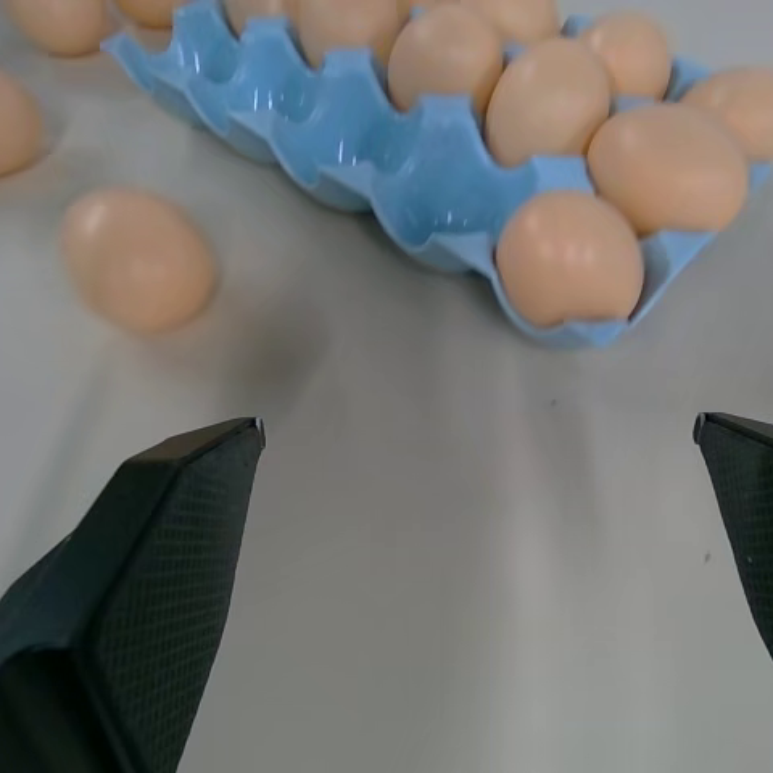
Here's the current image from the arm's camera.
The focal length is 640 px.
To grasp the egg @ (136, 256), what opening width is needed? 3.9cm
